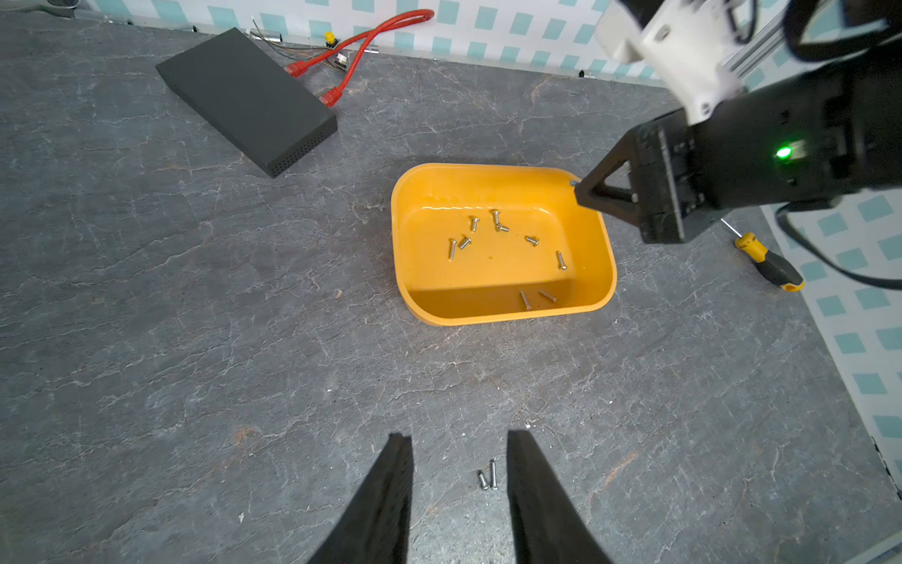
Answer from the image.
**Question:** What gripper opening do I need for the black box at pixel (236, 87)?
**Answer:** 10.5 centimetres

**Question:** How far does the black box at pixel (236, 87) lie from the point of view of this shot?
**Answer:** 35.1 centimetres

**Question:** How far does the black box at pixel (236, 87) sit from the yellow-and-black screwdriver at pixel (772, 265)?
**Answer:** 77.2 centimetres

